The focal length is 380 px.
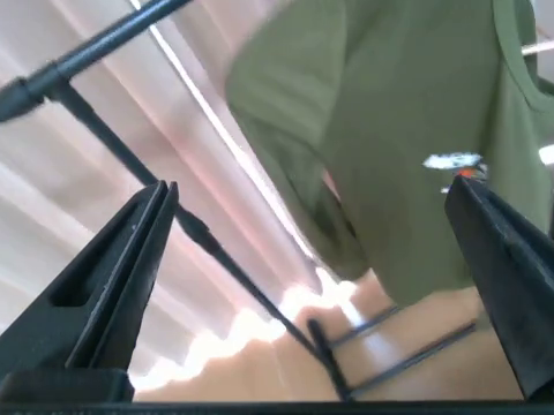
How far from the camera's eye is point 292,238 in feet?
3.618

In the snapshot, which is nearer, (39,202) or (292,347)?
(39,202)

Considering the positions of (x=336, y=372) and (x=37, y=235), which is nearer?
(x=37, y=235)

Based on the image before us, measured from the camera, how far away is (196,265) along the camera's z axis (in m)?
1.102

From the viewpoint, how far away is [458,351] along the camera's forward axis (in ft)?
3.431

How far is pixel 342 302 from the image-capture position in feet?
4.229

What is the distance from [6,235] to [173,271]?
403mm

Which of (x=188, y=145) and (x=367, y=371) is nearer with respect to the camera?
(x=188, y=145)

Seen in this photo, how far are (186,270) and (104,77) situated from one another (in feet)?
1.890

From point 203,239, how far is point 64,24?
1.428 feet

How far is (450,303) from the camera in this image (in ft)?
3.716

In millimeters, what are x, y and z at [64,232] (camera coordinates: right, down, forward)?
(-502, 58, 890)

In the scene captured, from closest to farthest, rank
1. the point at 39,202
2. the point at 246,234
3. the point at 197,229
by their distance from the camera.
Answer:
the point at 197,229, the point at 39,202, the point at 246,234

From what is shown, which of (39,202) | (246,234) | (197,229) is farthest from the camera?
(246,234)

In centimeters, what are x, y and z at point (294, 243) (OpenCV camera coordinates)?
(5.1, 10.4, 111.8)

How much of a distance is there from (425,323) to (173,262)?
76.4 centimetres

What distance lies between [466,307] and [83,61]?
1137 millimetres

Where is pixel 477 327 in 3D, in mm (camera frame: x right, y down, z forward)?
(566, 341, 1057)

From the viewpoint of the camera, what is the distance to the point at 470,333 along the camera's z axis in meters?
1.057

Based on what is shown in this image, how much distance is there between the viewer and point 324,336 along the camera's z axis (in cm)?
123.9

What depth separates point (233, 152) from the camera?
0.864 m

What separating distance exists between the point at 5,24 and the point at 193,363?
1165 millimetres

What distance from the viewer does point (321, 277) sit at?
1.268 meters
